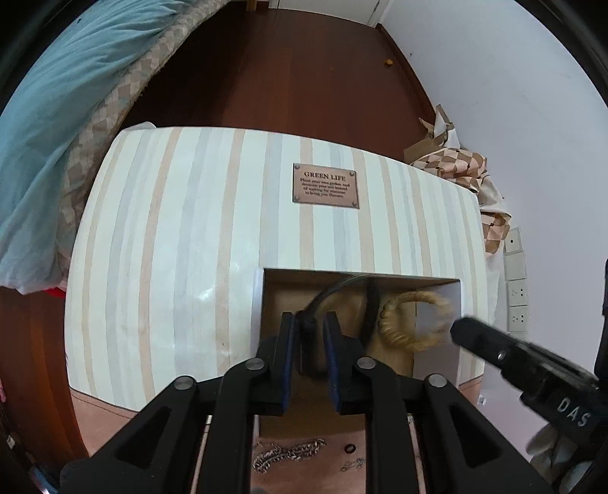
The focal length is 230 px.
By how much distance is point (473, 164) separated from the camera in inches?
20.93

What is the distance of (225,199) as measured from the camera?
21.9cm

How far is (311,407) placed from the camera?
0.180 m

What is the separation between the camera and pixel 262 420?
0.139 m

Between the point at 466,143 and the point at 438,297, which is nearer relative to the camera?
the point at 438,297

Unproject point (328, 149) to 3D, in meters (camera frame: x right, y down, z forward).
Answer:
(0.027, -0.128, 0.255)

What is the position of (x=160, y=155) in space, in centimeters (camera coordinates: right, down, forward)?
(-16.9, -11.9, 21.3)

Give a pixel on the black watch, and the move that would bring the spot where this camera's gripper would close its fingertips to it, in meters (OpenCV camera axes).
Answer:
(370, 309), offset (0.063, 0.015, 0.085)

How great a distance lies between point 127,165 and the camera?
0.661ft

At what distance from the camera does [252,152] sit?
9.28 inches

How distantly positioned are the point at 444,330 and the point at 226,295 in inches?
8.21

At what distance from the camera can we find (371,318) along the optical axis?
215mm

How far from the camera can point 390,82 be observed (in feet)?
3.251

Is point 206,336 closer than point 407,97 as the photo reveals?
Yes

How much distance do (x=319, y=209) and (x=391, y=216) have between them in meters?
0.088

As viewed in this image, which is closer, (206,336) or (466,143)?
(206,336)

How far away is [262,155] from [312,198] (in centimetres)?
7.5

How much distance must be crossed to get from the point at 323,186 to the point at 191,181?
142 millimetres

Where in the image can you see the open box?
(437, 283)
